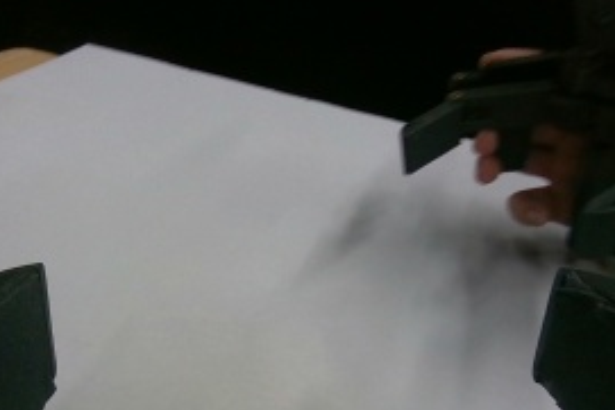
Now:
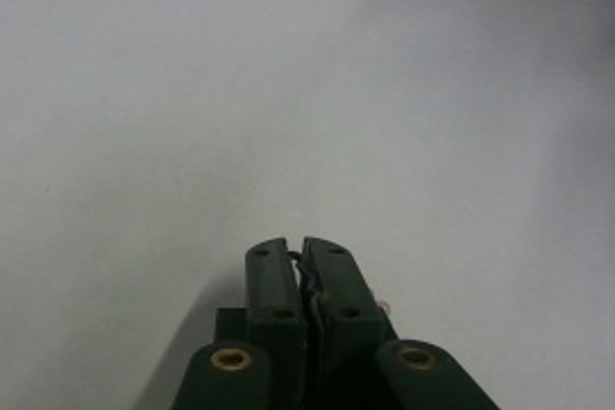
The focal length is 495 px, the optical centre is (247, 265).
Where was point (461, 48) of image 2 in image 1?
[367, 291]
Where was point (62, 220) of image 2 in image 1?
[143, 398]
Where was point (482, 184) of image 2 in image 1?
[383, 370]
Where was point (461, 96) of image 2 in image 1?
[369, 319]
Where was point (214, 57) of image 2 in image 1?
[224, 303]
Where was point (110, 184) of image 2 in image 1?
[169, 377]
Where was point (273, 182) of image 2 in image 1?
[261, 373]
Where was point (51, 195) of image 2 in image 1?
[136, 384]
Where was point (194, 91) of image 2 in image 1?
[213, 323]
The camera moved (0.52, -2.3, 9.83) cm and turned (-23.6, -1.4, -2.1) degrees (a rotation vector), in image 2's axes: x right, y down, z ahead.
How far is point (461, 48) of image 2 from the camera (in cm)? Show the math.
Match in image 1: (367, 291)
Lens distortion: small
Without the rotation = (367, 291) rotated by (23.6, 1.4, 2.1) degrees = (391, 84)
Shift in x = 391 - 461 = -70 px
Pixels from centre = 391 - 247 = 144 px
Depth = (focal length * move right - pixels from centre * move ahead) / shift = (495 * 0.52 - 144 * 9.83) / (-70) = (257.4 - 1415.52) / (-70) = -1158.12 / (-70) = 16.5 cm
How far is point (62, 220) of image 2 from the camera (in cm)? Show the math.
Match in image 1: (143, 398)
Lens distortion: small
Without the rotation = (143, 398) rotated by (23.6, 1.4, 2.1) degrees = (157, 187)
Shift in x = 157 - 62 = 95 px
Pixels from centre = 157 - 247 = -90 px
Depth = (focal length * move right - pixels from centre * move ahead) / shift = (495 * 0.52 - (-90) * 9.83) / 95 = (257.4 - (-884.7)) / 95 = 1142.1 / 95 = 12.0 cm
